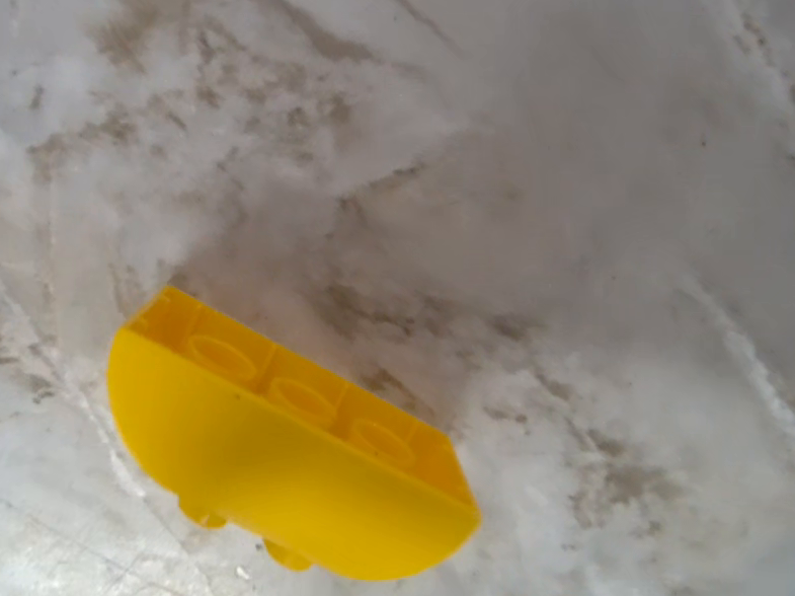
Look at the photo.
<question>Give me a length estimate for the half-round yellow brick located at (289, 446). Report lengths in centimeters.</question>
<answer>6.2 centimeters.</answer>
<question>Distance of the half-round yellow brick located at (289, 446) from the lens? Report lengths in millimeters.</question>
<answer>106 millimeters.</answer>
